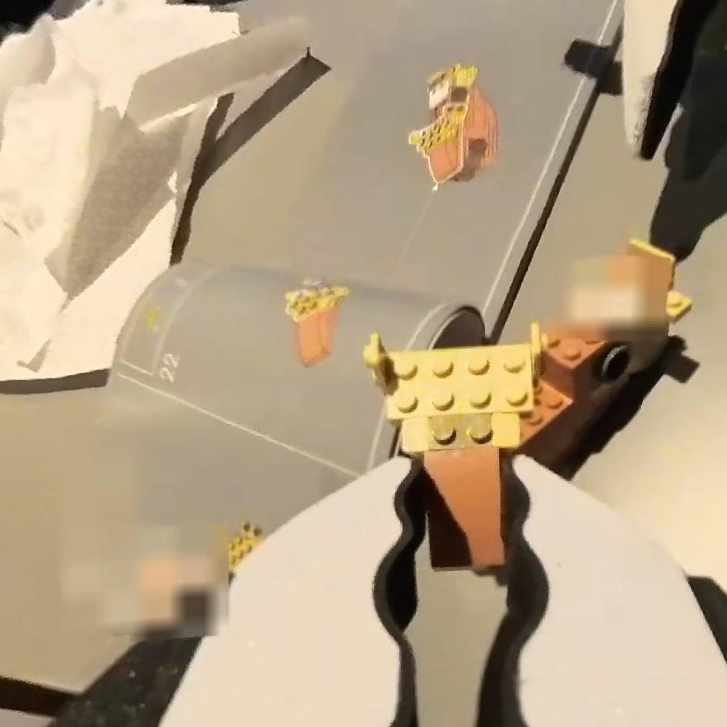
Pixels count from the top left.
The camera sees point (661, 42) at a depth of 7.2 in.
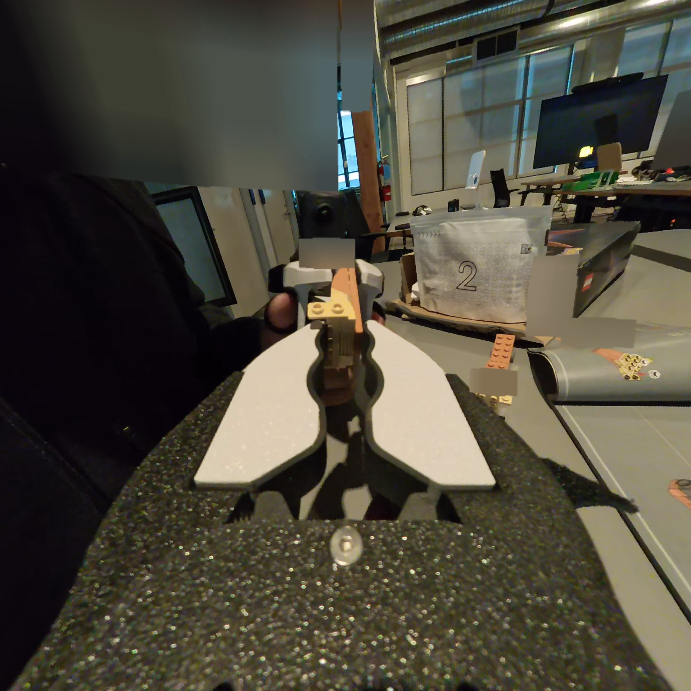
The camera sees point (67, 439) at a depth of 6.4 in.
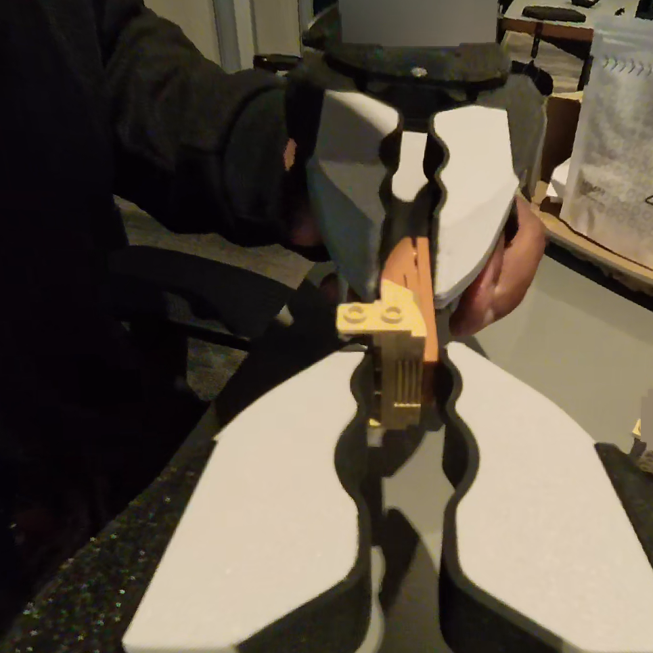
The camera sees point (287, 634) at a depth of 2.5 in.
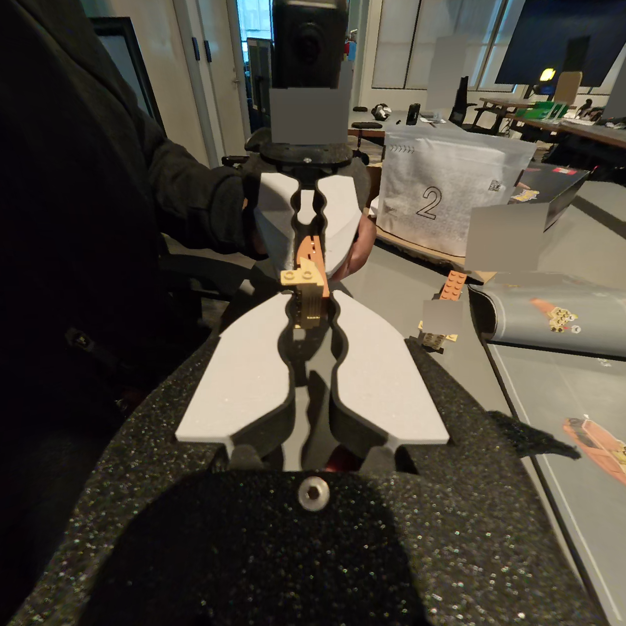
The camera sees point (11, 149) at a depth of 5.6 in.
